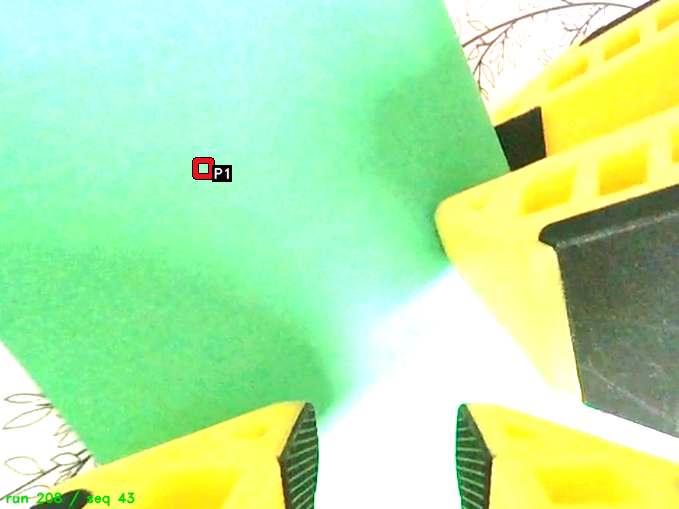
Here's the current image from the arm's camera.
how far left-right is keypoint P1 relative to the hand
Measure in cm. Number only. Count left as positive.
+3.2

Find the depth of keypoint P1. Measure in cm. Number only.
9.5

